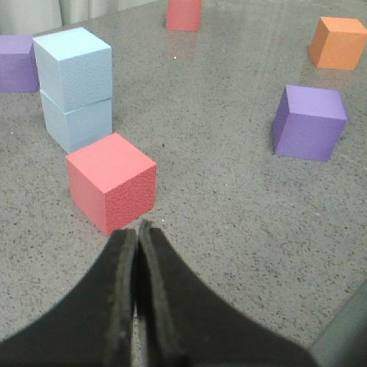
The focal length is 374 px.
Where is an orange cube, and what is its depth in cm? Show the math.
Location: (339, 43)
Endpoints: (337, 69), (341, 17)
Size in pixels = √((341 − 337)² + (69 − 17)²) = 52 px
True size ≈ 8.1 cm
Distance = focal length × true size / size in pixels = 374 × 8.1 / 52 = 58.3 cm
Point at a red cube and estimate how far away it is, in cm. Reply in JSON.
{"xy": [113, 192], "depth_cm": 31.9}
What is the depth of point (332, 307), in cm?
30.5
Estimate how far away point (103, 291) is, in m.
0.077
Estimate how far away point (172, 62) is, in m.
0.620
